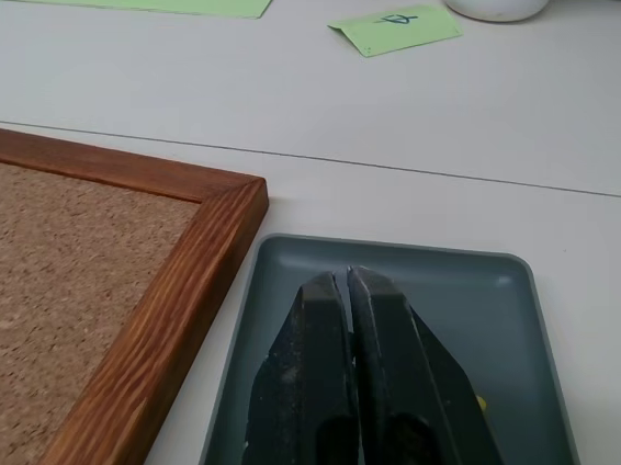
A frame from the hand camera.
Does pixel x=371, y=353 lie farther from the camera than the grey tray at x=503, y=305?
No

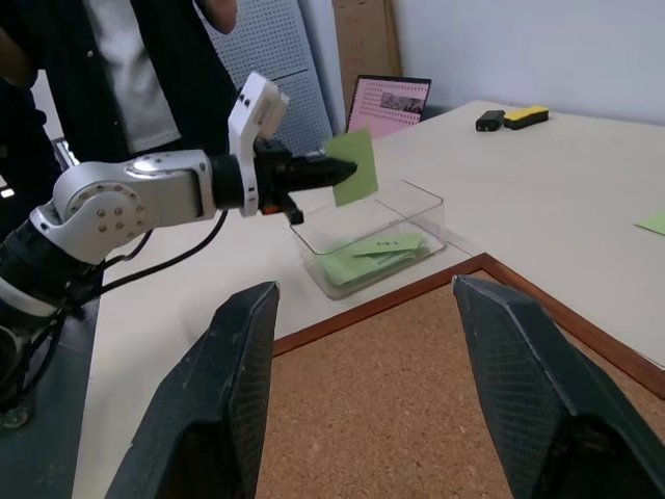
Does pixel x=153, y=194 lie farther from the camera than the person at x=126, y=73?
No

